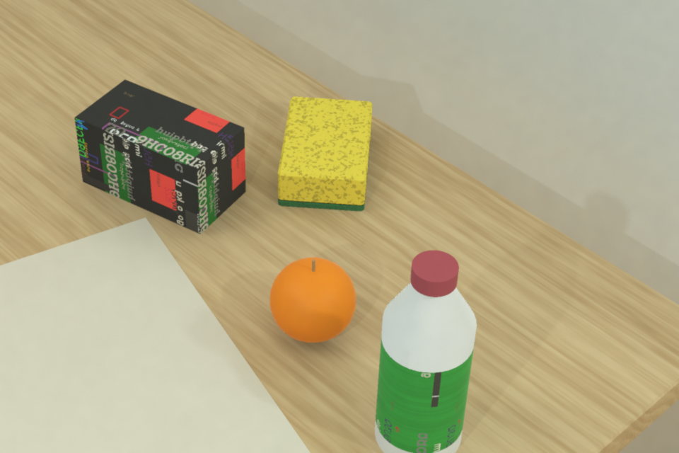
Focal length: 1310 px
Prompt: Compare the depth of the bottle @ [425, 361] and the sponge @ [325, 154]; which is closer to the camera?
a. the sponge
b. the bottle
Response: b. the bottle

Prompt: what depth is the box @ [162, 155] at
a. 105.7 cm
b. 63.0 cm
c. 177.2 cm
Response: a. 105.7 cm

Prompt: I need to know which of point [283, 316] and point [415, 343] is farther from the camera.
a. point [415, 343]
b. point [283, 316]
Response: b. point [283, 316]

